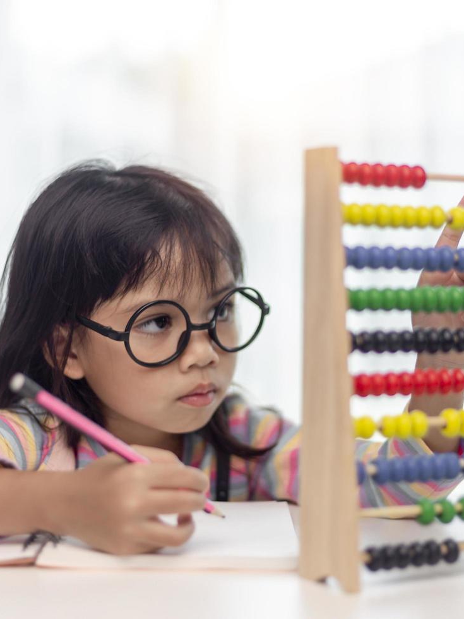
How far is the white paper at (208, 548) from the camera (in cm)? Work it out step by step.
Edge pixels: (43, 547), (299, 547)
Physical size ≈ 23.2 cm
Apparent size = 299 − 43 = 256 px
Focal length ≈ 860 px
Depth = focal length × physical size / apparent size = 860 × 23.2 / 256 = 77.9 cm
